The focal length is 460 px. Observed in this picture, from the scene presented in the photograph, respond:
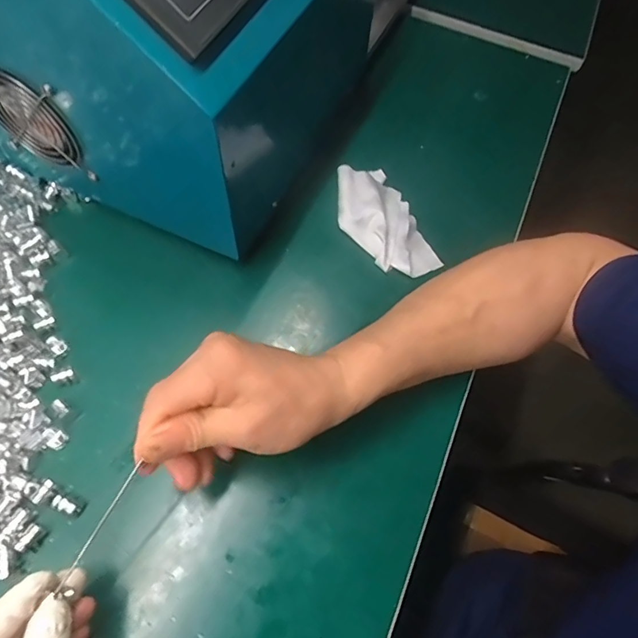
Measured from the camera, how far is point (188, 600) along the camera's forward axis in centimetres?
29.3

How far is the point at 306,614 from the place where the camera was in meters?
0.293

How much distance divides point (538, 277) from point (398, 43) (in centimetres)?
50.7

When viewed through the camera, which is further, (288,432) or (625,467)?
(625,467)

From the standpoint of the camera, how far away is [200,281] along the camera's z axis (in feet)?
1.295

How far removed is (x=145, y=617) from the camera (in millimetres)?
289

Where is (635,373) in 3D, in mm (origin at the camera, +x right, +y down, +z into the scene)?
(198, 34, 285)

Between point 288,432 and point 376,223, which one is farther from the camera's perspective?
point 376,223

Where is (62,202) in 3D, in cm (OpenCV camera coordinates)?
(-24.2, -11.0, 43.0)

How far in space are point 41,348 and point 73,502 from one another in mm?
120

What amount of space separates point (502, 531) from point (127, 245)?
57.4 cm

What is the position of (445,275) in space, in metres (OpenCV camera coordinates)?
(0.094, -0.033, 0.341)

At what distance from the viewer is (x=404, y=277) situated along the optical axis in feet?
1.352

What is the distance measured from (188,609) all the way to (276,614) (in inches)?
2.17

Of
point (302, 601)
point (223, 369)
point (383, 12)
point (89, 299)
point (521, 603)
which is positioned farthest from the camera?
point (383, 12)

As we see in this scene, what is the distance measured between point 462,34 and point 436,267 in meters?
0.376

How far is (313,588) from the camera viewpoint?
11.78 inches

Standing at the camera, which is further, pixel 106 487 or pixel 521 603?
pixel 521 603

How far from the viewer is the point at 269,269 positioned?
404 mm

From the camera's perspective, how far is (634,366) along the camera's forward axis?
286mm

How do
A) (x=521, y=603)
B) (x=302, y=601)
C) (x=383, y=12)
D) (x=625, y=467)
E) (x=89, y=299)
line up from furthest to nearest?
1. (x=383, y=12)
2. (x=625, y=467)
3. (x=521, y=603)
4. (x=89, y=299)
5. (x=302, y=601)

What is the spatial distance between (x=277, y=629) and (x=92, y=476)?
162 millimetres

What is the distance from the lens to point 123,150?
1.443 feet
